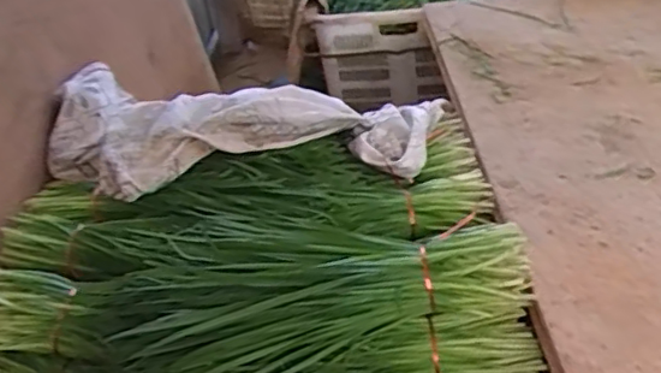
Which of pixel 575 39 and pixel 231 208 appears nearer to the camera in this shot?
pixel 231 208

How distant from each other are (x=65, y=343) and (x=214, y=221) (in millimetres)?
227

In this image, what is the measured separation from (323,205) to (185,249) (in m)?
0.201

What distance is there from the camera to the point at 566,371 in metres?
0.668

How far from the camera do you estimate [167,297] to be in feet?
2.529

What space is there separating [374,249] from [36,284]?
0.399m

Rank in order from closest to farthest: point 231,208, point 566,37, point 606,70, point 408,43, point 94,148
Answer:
point 231,208, point 94,148, point 606,70, point 566,37, point 408,43

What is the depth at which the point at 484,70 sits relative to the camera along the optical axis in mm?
1239

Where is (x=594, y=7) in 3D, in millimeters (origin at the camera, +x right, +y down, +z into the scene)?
(547, -370, 1421)

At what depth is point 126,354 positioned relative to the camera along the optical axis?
0.745 metres

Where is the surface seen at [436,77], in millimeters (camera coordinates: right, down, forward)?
(261, -267, 1680)

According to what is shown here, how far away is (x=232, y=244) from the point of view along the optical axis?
2.717 ft

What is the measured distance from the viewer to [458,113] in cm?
114.3

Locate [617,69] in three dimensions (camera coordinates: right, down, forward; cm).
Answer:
(50.0, -20.4, 119.6)

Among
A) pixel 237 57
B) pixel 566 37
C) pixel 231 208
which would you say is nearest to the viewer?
pixel 231 208

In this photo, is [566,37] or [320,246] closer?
[320,246]

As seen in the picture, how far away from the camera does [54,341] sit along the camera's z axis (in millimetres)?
787

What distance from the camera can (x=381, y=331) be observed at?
0.774m

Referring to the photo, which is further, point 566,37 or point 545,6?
point 545,6

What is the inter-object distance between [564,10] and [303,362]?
1.003m

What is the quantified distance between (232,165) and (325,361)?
33.1 centimetres

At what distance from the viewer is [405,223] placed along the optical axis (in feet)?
3.073

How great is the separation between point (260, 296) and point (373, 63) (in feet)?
3.387
